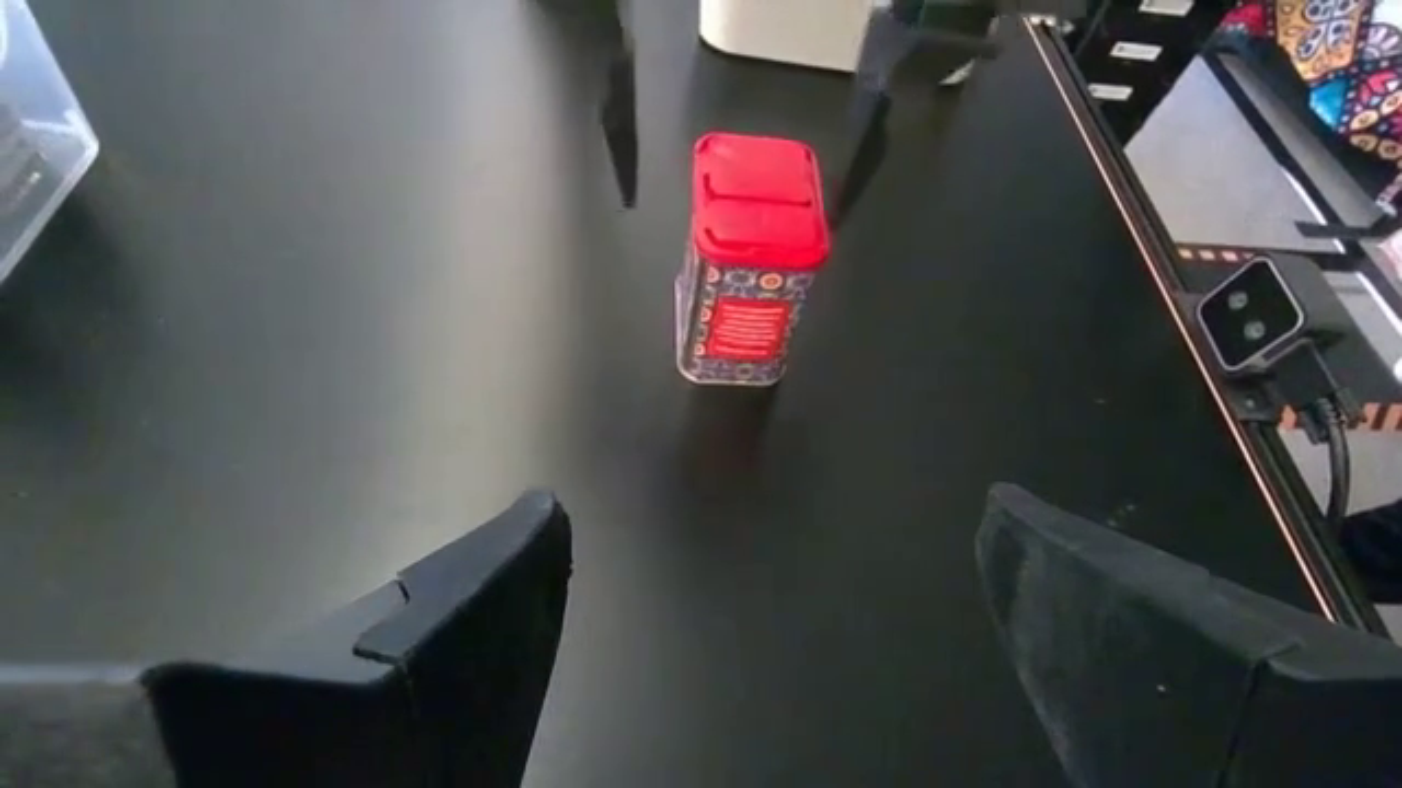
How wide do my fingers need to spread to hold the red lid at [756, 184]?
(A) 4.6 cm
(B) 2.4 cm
A
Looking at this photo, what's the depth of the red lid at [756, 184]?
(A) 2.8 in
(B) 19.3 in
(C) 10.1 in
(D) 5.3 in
C
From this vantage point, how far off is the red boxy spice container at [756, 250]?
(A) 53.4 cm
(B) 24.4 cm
B
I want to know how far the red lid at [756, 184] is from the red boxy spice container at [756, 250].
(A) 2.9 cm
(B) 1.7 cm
A
